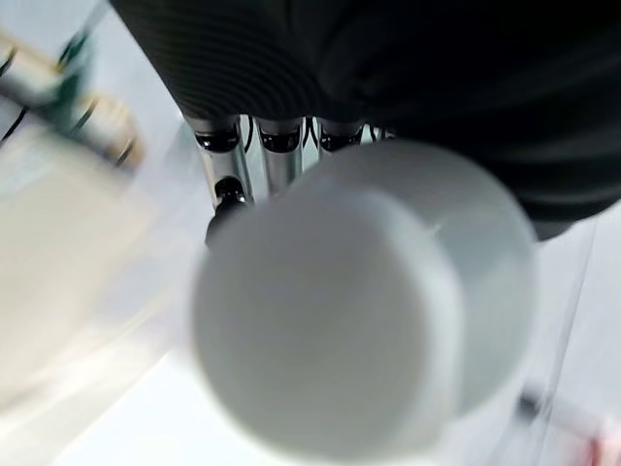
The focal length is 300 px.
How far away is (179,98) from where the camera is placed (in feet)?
0.247

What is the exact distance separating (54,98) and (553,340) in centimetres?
106.4

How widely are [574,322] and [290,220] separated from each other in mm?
923

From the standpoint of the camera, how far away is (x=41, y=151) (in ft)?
1.515

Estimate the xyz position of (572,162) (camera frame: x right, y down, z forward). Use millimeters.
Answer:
(41, -14, 48)

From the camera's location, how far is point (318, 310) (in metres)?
0.064

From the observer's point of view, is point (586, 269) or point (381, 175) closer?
point (381, 175)

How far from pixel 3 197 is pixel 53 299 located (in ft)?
0.548

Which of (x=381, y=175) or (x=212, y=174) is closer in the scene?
(x=381, y=175)

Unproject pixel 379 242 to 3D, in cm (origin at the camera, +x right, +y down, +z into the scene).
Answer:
(1.3, -0.2, 6.0)

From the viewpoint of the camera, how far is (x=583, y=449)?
0.675 m

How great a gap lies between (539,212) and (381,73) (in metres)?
0.042

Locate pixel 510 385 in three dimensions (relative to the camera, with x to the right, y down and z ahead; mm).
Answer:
(413, 287, 646)

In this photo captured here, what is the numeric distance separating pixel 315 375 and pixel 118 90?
0.631 meters

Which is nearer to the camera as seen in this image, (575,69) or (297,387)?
(575,69)

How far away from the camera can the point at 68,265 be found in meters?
0.448

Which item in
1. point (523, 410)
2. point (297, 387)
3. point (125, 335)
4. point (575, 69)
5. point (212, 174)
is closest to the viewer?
point (575, 69)

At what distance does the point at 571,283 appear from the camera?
2.440 ft

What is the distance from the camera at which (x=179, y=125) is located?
1.742 ft

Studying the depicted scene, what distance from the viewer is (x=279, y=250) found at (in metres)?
0.067

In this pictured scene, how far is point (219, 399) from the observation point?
65mm

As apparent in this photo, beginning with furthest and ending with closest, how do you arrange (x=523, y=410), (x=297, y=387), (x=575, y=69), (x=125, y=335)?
(x=523, y=410) → (x=125, y=335) → (x=297, y=387) → (x=575, y=69)

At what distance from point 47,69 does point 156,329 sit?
43.2cm
